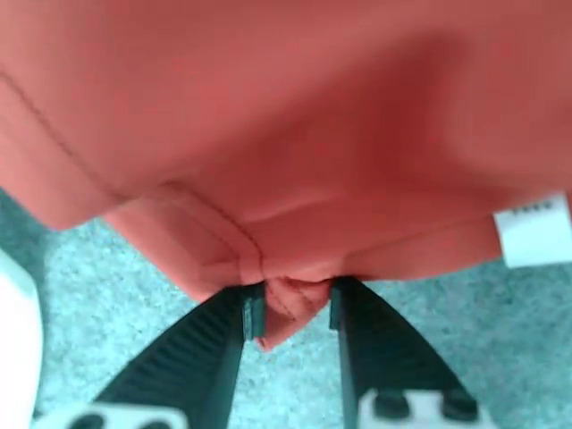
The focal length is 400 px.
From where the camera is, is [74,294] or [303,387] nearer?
[74,294]

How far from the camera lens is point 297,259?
0.373 ft

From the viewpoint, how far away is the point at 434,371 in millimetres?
87

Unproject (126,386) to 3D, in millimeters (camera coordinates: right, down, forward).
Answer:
(-33, 35, 84)

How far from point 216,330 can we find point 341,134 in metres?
0.06

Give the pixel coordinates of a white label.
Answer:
(534, 231)

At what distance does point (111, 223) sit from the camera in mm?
113

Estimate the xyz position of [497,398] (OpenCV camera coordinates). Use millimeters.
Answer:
(84, 72, 159)

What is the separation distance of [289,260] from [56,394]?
0.10 metres

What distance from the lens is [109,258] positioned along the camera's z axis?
12.1cm

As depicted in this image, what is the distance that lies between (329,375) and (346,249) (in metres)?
0.06

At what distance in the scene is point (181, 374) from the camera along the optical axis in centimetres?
8.9

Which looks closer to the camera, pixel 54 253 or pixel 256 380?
pixel 54 253

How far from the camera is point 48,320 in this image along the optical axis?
0.428ft

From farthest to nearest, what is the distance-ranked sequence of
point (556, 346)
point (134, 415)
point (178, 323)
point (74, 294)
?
point (556, 346), point (74, 294), point (178, 323), point (134, 415)

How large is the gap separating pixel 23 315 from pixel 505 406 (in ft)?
0.57

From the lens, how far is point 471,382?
0.15 meters

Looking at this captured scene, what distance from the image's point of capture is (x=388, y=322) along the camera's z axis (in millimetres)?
103
